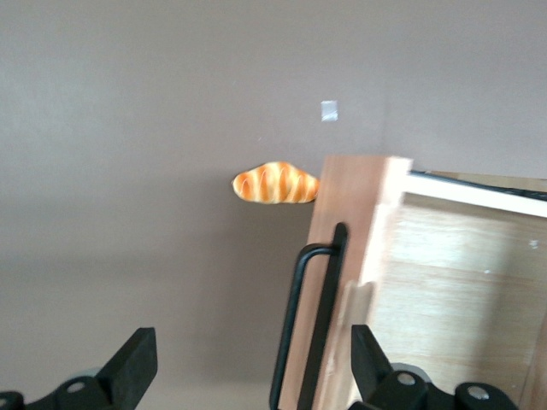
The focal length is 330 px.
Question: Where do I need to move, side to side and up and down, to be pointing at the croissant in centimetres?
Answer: Right by 1.2 cm; up by 3.7 cm.

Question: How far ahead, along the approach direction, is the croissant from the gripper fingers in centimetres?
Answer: About 33.2 cm.

